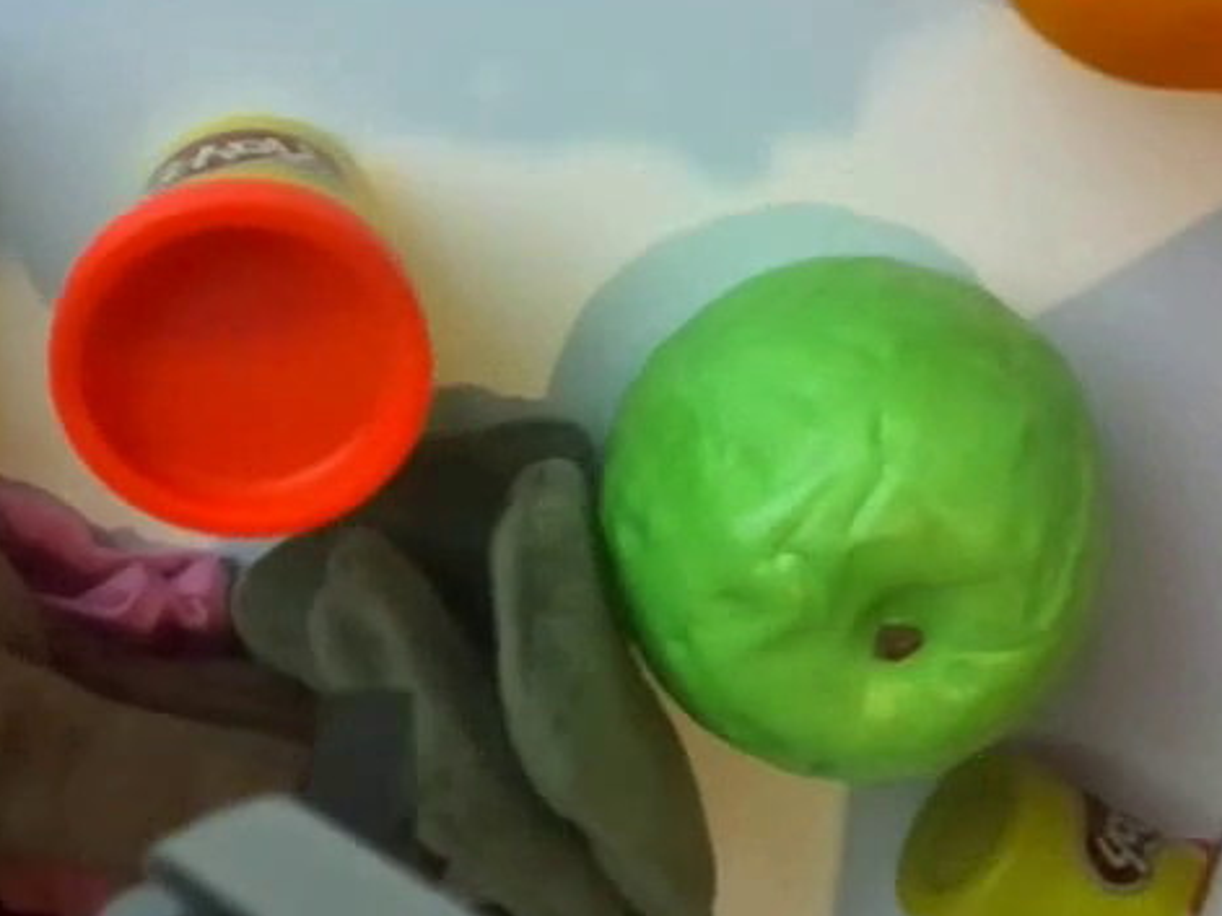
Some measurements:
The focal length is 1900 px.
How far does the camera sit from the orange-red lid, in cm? Roughly 28.0 cm
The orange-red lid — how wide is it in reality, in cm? Roughly 5.5 cm
